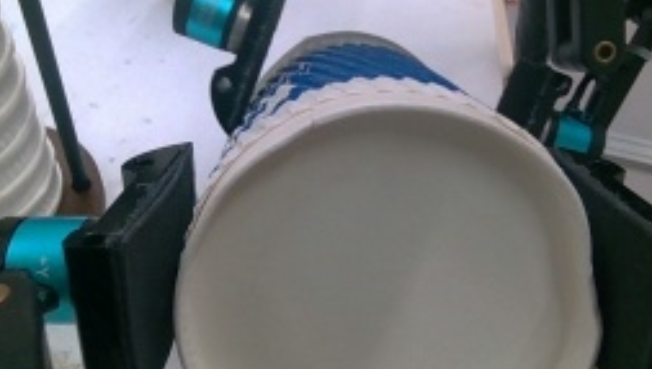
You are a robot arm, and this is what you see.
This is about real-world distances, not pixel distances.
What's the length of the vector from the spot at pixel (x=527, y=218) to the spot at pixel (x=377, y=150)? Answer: 2.4 centimeters.
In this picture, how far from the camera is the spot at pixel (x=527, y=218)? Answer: 8.1 centimeters.
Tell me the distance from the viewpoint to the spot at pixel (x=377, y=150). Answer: 7.8 centimeters.
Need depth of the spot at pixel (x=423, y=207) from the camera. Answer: 8.0 centimeters.
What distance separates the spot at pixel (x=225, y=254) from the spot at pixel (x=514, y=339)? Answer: 4.5 centimeters.
